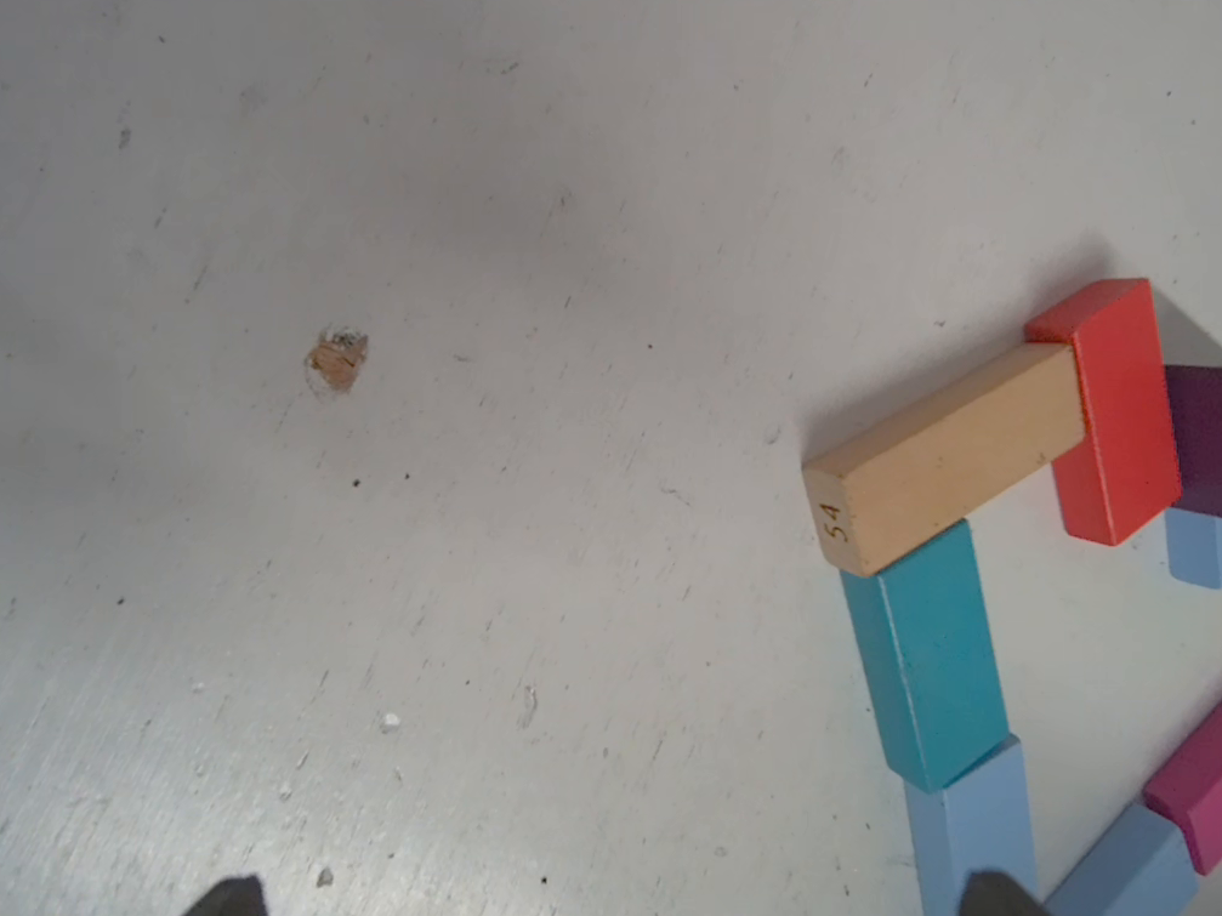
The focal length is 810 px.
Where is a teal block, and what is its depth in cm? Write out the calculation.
Pixel: (918, 609)
Endpoints: (866, 675), (991, 645)
Size in the image = √((991 − 866)² + (675 − 645)²) = 129 px
Actual size ≈ 3.3 cm
Distance from the camera = focal length × actual size ÷ size in the image = 810 × 3.3 ÷ 129 = 20.7 cm
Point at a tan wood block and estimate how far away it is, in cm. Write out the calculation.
Pixel: (966, 443)
Endpoints: (920, 400), (977, 506)
Size in the image = √((977 − 920)² + (506 − 400)²) = 120 px
Actual size ≈ 2.8 cm
Distance from the camera = focal length × actual size ÷ size in the image = 810 × 2.8 ÷ 120 = 18.9 cm
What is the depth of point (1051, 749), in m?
0.249
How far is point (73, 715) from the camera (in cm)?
13.8
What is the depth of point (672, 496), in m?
0.181
